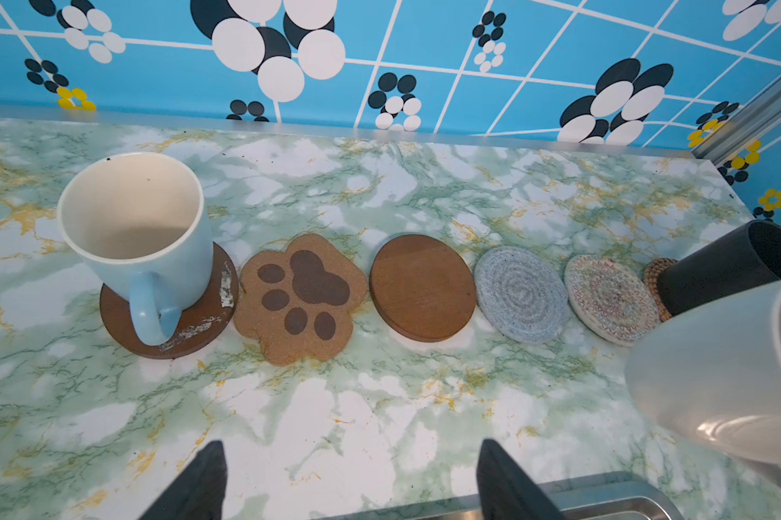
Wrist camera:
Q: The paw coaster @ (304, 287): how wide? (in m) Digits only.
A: 0.121
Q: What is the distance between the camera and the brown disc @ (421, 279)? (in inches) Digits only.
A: 14.5
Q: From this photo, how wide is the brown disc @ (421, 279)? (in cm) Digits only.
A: 10.9
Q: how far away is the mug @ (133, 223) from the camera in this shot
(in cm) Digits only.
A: 28.1
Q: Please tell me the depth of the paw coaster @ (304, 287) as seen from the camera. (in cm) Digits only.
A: 34.8
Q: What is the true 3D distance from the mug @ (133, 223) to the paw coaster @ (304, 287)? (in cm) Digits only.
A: 15.3
